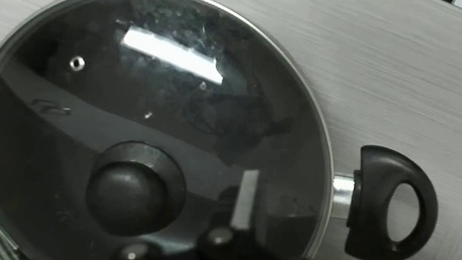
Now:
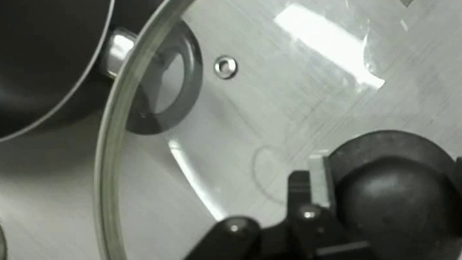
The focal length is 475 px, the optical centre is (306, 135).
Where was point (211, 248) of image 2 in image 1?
on the gripper
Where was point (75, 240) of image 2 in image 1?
out of view
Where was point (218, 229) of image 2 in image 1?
on the gripper
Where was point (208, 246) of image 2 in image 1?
on the gripper
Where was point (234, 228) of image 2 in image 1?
on the gripper
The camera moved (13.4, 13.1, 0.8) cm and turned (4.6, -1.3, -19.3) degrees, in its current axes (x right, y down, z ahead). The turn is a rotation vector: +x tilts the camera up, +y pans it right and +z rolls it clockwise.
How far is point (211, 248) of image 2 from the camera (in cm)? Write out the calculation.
Match in image 1: it moves with the camera, so can't triangulate
Estimated depth ≈ 10.9 cm
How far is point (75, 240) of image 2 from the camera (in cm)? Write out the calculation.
Match in image 1: out of view, so can't triangulate
Estimated depth ≈ 43.7 cm
